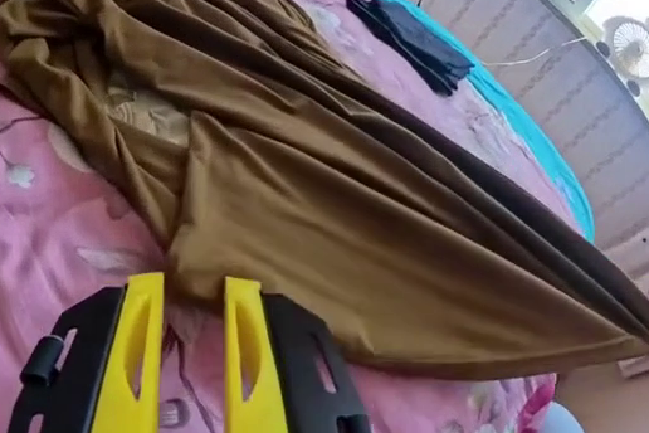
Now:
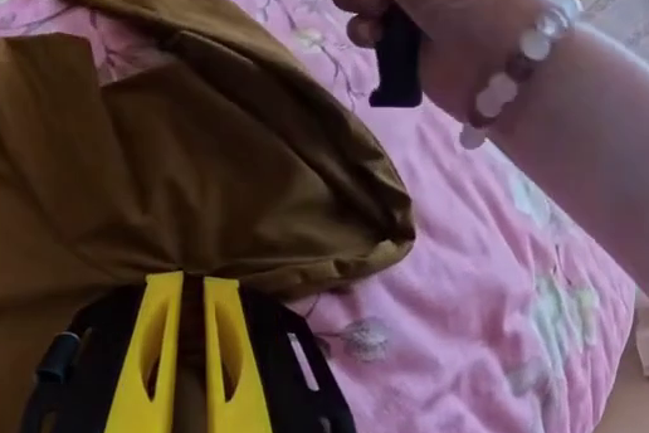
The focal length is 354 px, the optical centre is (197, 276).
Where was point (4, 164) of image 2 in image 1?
[228, 64]
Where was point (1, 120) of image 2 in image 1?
[228, 45]
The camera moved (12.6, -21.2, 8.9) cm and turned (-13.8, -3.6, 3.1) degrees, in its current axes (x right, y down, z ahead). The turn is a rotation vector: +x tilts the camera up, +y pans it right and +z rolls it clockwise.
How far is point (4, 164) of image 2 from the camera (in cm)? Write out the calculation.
Match in image 1: (228, 64)
Lens distortion: too large to triangulate
Depth by eye ≈ 15.2 cm
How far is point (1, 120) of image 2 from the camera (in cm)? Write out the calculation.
Match in image 1: (228, 45)
Lens distortion: too large to triangulate
Depth by eye ≈ 14.6 cm
